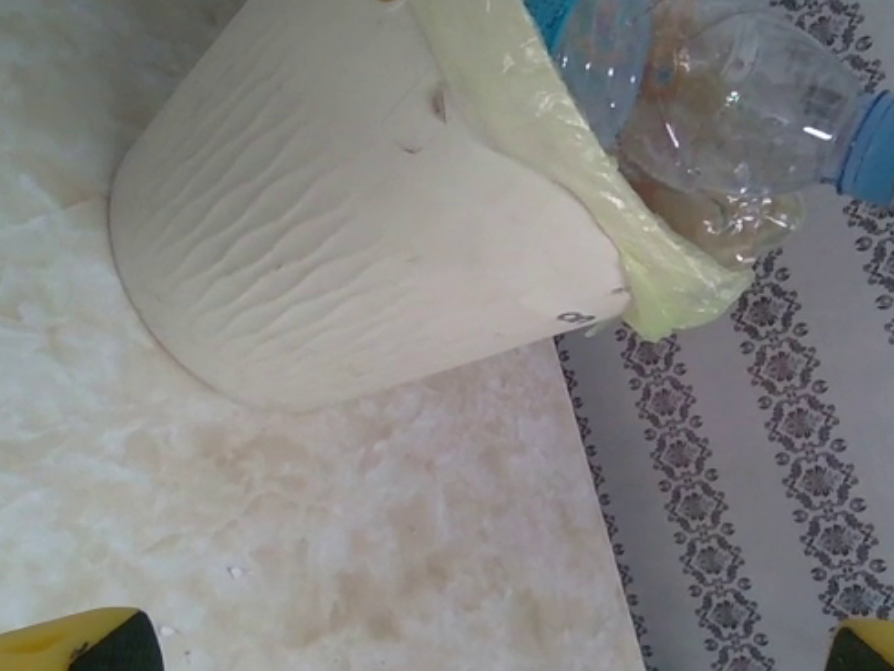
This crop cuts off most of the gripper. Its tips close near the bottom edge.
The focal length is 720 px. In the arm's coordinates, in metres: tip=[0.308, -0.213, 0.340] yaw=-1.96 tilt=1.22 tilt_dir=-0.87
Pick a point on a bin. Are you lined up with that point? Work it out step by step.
Bin: pixel (332, 217)
Where the gripper would land if lowered straight down: left of the image
Offset right in the image: about 0.059 m
Offset up in the image: about 0.199 m
Image right, in the arm's axes = (cos(yaw), sin(yaw)) = (cos(-1.96), sin(-1.96)) = (-0.379, -0.925)
Image up, in the arm's axes = (-sin(yaw), cos(yaw)) = (0.925, -0.379)
Move = offset right * image right + offset up * image up = 0.059 * (-0.379, -0.925) + 0.199 * (0.925, -0.379) = (0.162, -0.130) m
Target = tip + move = (0.308, -0.213) + (0.162, -0.130) = (0.470, -0.343) m
Length of the move = sqrt(0.162^2 + (-0.130)^2) = 0.208 m
Lined up (within 0.02 m)? 0.208 >= 0.02, so no
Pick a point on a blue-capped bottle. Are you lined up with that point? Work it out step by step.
Blue-capped bottle: pixel (717, 99)
Where the gripper would land if lowered straight down: left of the image
Offset right in the image: about 0.095 m
Offset up in the image: about 0.187 m
Image right, in the arm's axes = (cos(yaw), sin(yaw)) = (cos(-1.96), sin(-1.96)) = (-0.379, -0.925)
Image up, in the arm's axes = (-sin(yaw), cos(yaw)) = (0.925, -0.379)
Move = offset right * image right + offset up * image up = 0.095 * (-0.379, -0.925) + 0.187 * (0.925, -0.379) = (0.137, -0.159) m
Target = tip + move = (0.308, -0.213) + (0.137, -0.159) = (0.445, -0.372) m
Length of the move = sqrt(0.137^2 + (-0.159)^2) = 0.210 m
Lined up (within 0.02 m)? 0.210 >= 0.02, so no
